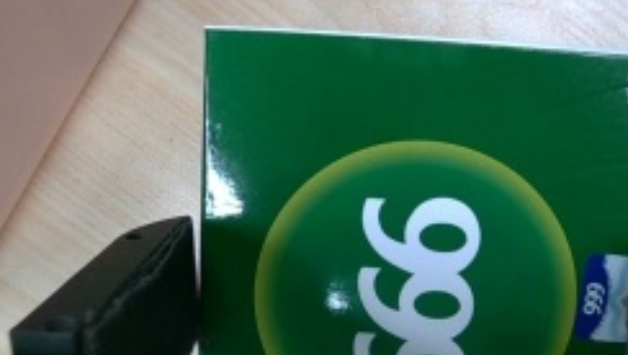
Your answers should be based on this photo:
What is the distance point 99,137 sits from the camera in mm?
175

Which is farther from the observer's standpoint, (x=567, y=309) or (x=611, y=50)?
(x=611, y=50)

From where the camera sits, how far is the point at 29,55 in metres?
0.136

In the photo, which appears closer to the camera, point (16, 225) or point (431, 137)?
point (431, 137)

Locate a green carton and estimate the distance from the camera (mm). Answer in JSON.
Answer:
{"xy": [428, 106], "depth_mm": 80}

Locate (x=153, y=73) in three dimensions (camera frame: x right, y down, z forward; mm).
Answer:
(-47, -30, 171)

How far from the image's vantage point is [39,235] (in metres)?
0.180

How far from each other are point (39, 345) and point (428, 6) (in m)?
0.133

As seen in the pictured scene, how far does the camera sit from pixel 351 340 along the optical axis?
8.7cm

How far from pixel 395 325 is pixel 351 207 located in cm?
2.0

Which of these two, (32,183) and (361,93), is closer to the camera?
(361,93)

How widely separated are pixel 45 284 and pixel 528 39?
0.165 metres

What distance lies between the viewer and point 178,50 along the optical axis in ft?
0.557

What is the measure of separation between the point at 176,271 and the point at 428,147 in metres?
0.042

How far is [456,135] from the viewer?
8.0 centimetres

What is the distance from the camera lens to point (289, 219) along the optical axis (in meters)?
0.086

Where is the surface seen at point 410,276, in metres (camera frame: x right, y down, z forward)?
(0.015, 0.015, 0.084)

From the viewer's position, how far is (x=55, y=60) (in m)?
0.147
